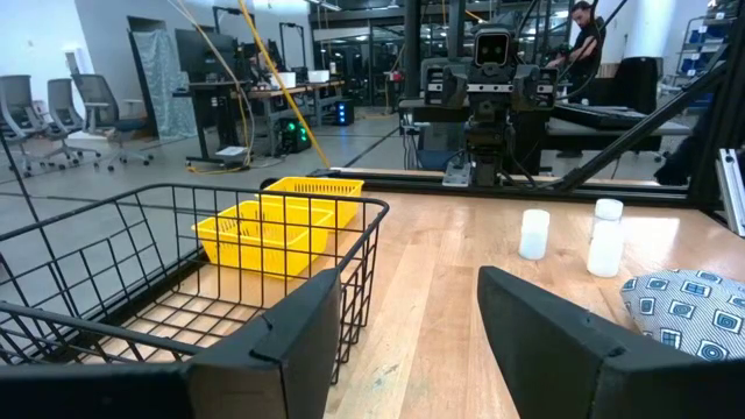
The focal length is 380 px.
<question>Lateral offset direction of the small white bottle at pixel 537,219 relative to the TCP: left or right?</question>
<answer>right</answer>
<question>In the approach direction, what's the distance between the fingertips and the small white bottle at pixel 537,219?</question>
<answer>~14.6 in</answer>
